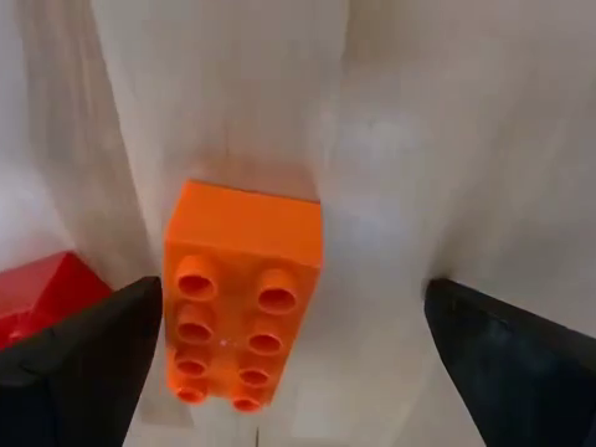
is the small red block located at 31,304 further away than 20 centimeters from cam No
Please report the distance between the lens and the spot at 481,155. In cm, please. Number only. 7.6
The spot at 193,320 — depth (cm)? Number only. 8.0
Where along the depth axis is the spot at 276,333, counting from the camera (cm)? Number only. 8.2
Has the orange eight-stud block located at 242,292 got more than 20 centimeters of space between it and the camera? No
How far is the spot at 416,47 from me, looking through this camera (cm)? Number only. 6.4
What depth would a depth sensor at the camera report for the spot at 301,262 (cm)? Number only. 7.3
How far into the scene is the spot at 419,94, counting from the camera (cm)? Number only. 6.9
